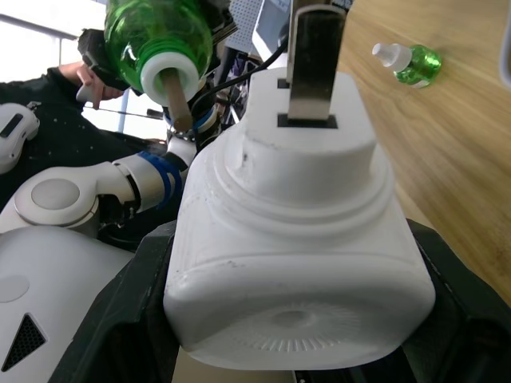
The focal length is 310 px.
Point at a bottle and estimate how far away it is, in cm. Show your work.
Location: (416, 64)
Opposite edges: (372, 49), (437, 73)
Size in the image = sqrt((437 - 372)^2 + (73 - 49)^2) = 69 px
Real size: about 8.3 cm
Distance from the camera = focal length * real size / size in the image = 310 * 8.3 / 69 = 37.3 cm
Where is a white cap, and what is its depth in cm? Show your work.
Location: (394, 56)
Opposite edges: (376, 56), (411, 58)
Size in the image = sqrt((411 - 376)^2 + (58 - 56)^2) = 35 px
Real size: about 4.0 cm
Distance from the camera = focal length * real size / size in the image = 310 * 4.0 / 35 = 35.4 cm
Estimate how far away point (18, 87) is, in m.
0.863
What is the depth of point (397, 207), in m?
0.069
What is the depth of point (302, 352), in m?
0.081
